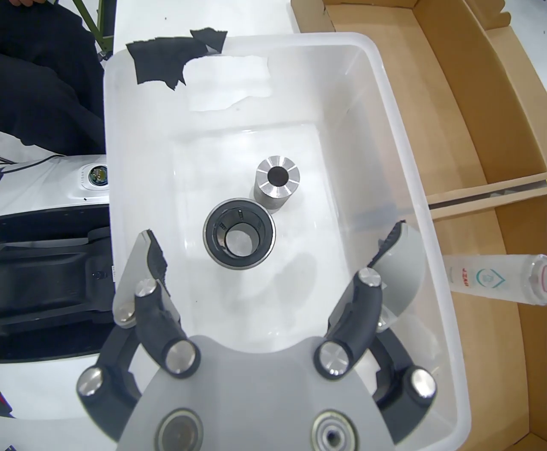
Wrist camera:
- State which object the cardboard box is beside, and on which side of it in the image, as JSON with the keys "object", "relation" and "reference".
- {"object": "cardboard box", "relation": "to the right of", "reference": "white plastic bin"}
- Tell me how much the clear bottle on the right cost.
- The photo can't show what the bottle cost.
- So how far away from us is pixel (x=364, y=340) in this picture? In centimeters, please.
- about 6.7cm
- What is the distance between the camera and the steel sleeve near (x=267, y=187)? In centimeters, please.
- about 17.1cm
- What is the direct line distance between the bearing near (x=213, y=239) and the steel sleeve near (x=267, y=187)? In centimeters, please.
- about 6.3cm
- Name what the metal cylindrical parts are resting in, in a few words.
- A white plastic bin
